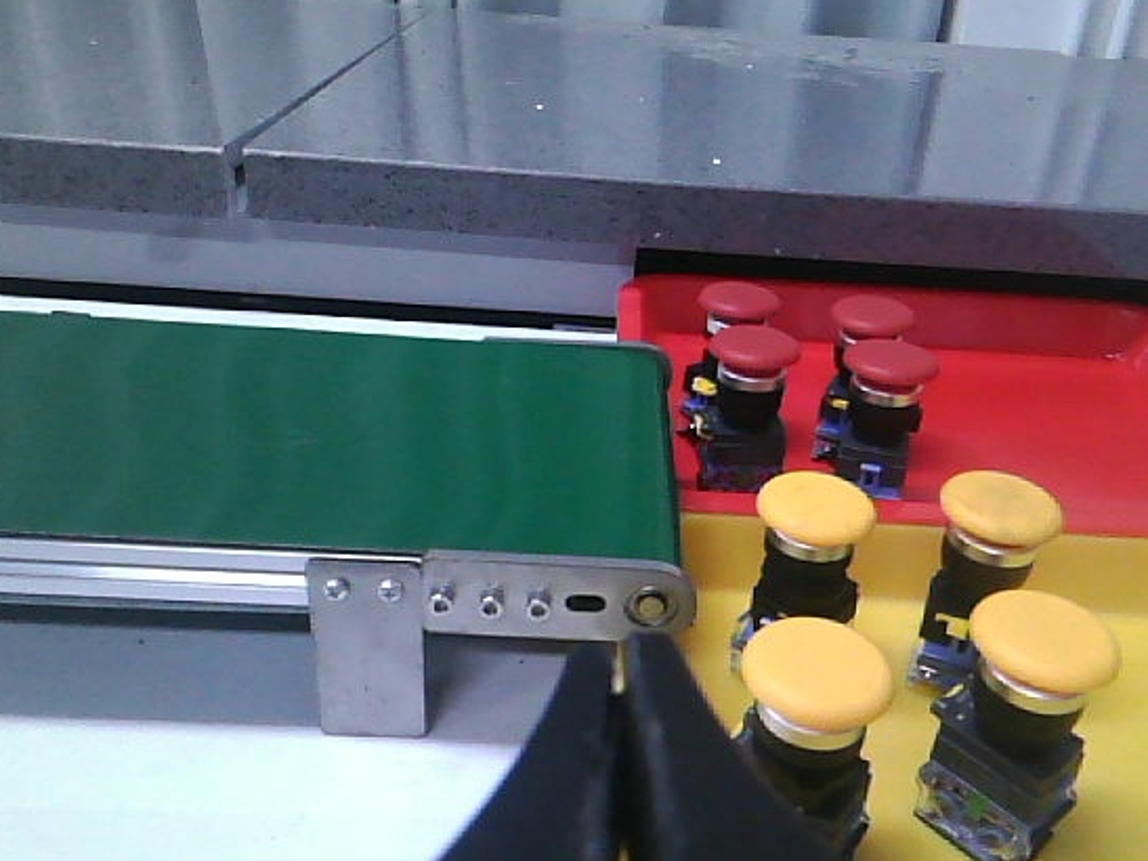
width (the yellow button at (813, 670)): 3.6 centimetres
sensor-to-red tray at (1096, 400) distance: 57.1 centimetres
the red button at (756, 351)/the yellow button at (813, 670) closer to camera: The yellow button
